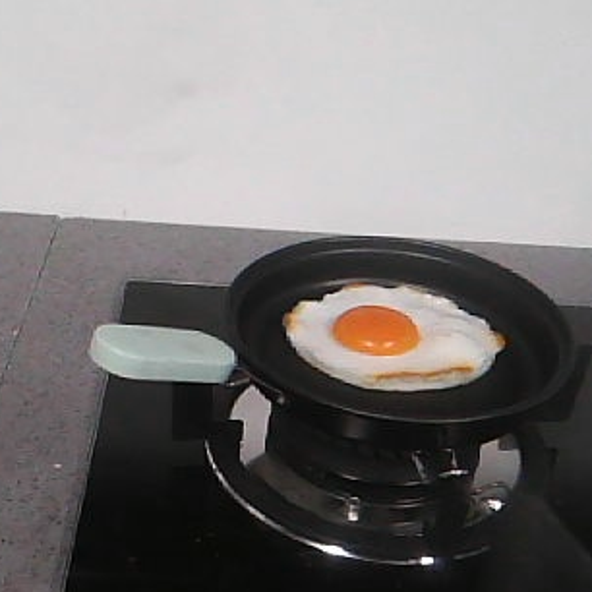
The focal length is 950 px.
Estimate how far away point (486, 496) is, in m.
0.465
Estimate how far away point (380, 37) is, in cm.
64.4
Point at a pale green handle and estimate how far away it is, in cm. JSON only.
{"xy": [134, 351], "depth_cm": 36.6}
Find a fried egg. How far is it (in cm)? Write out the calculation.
Pixel: (397, 339)
Opposite edges: (289, 337), (502, 337)
Size in pixels = 502 - 289 = 213 px
True size ≈ 10.6 cm
Depth = focal length × true size / size in pixels = 950 × 10.6 / 213 = 47.3 cm
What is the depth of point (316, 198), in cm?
71.3
